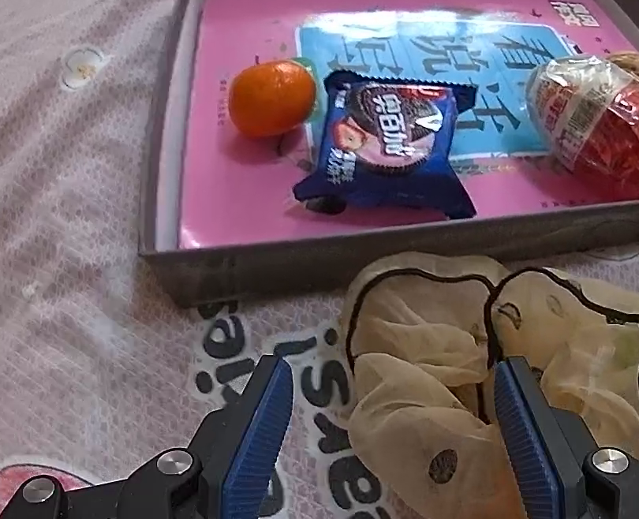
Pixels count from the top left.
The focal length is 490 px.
Q1. Compare the depth of pixel (348, 413) and pixel (445, 75); which is closer to the camera?
[A] pixel (445, 75) [B] pixel (348, 413)
A1. B

Q2. Is the gap between the camera and pixel (67, 194) smaller than 0.3 m?
[A] No [B] Yes
A2. B

Q3. what depth is pixel (224, 222) at
[A] 0.194 m [B] 0.329 m [C] 0.114 m
A3. A

Q4. Can you estimate how far pixel (474, 279) is from pixel (67, 194)?
[A] 0.038 m [B] 0.177 m [C] 0.082 m [D] 0.018 m
A4. B

Q5. Can you see whether pixel (585, 313) or pixel (597, 70) is farther from the camera?
[A] pixel (597, 70) [B] pixel (585, 313)
A5. A

Q6. Estimate how far pixel (348, 413) lies from pixel (224, 222) in the physical scene.
[A] 0.160 m [B] 0.289 m [C] 0.089 m
A6. C

Q7. How distant is pixel (445, 75) from pixel (585, 313)?
[A] 0.161 m [B] 0.226 m
A7. A

